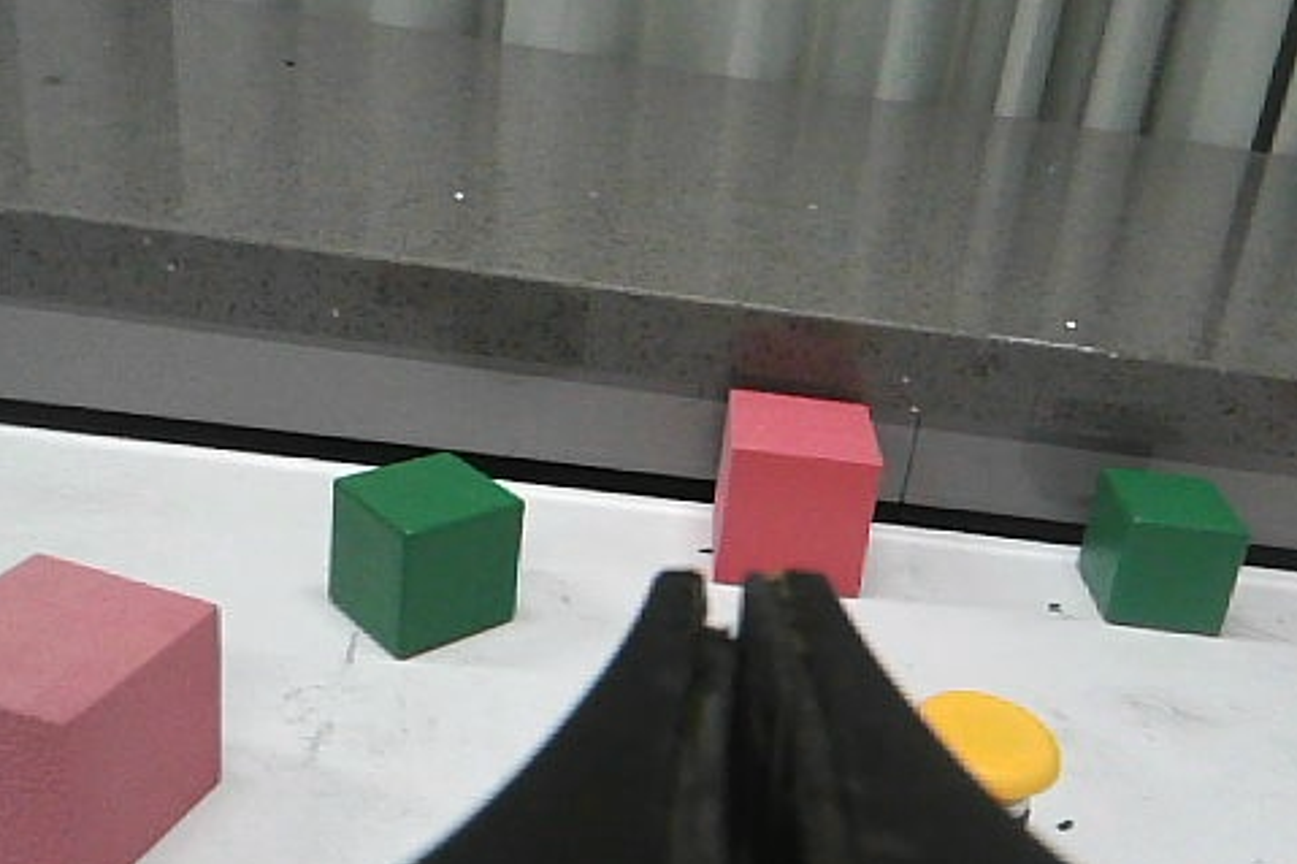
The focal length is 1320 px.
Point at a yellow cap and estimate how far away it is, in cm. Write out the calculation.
Position in the image: (986, 740)
Endpoints: (951, 692), (1049, 789)
Size in the image = √((1049 - 951)² + (789 - 692)²) = 138 px
Real size ≈ 3.5 cm
Depth = focal length · real size / size in the image = 1320 · 3.5 / 138 = 33.5 cm
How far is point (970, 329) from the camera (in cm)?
57.5
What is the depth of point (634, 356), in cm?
57.1
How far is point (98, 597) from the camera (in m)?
0.361
